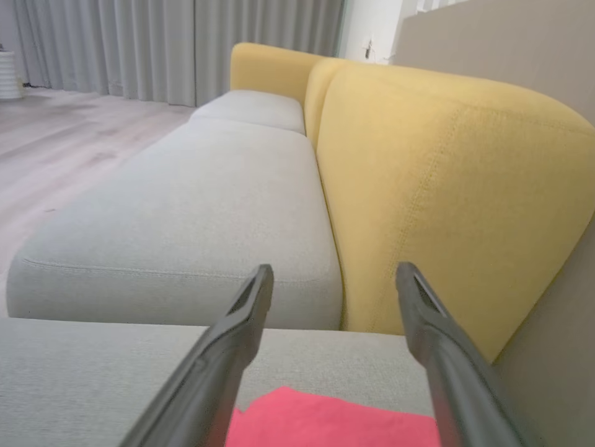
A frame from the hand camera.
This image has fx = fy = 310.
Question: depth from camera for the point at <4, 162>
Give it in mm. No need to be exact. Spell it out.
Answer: one thousand six hundred sixty-two millimetres

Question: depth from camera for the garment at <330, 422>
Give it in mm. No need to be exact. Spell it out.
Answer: two hundred six millimetres

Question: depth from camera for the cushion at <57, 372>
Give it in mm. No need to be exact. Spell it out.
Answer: three hundred millimetres

